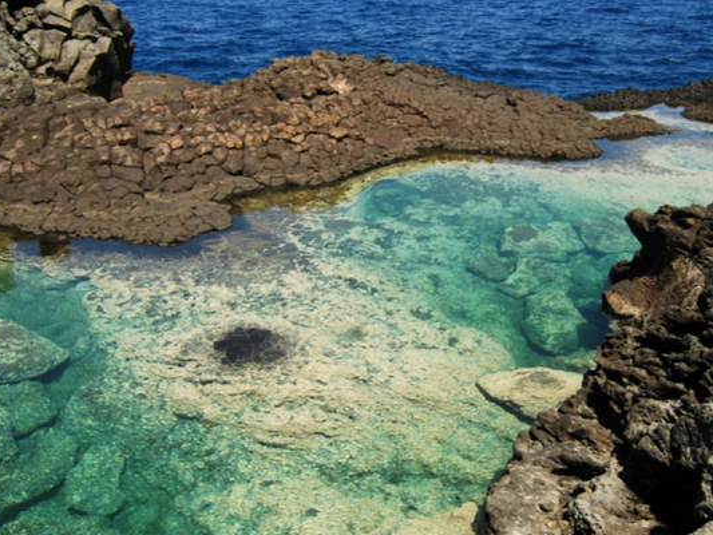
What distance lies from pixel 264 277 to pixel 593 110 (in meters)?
17.4

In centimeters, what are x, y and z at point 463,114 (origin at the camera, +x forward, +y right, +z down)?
(2109, 355, -507)

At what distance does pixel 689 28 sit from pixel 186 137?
133 feet

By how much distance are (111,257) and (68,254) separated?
3.24ft

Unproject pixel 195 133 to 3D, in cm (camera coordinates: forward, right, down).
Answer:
(1775, -434, -365)

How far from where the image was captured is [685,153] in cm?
1994

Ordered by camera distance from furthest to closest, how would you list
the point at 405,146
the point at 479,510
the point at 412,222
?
the point at 405,146 > the point at 412,222 > the point at 479,510

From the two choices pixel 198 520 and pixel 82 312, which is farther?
pixel 82 312

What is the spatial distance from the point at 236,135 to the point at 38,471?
36.4 feet

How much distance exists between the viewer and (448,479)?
844cm

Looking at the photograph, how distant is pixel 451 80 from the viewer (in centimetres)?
2459

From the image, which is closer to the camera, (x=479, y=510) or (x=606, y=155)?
(x=479, y=510)

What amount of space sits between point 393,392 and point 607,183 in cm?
1095

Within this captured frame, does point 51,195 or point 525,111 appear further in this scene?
point 525,111

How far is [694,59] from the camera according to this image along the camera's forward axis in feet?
117

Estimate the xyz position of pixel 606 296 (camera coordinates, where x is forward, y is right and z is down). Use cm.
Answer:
(1227, 488, 56)

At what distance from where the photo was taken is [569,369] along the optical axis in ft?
35.1

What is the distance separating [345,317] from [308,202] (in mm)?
5640

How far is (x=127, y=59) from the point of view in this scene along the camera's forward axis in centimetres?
2211

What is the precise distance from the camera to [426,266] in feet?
45.0

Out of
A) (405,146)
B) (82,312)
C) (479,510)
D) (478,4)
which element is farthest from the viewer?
(478,4)

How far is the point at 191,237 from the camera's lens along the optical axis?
1474 cm

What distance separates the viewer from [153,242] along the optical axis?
14471mm
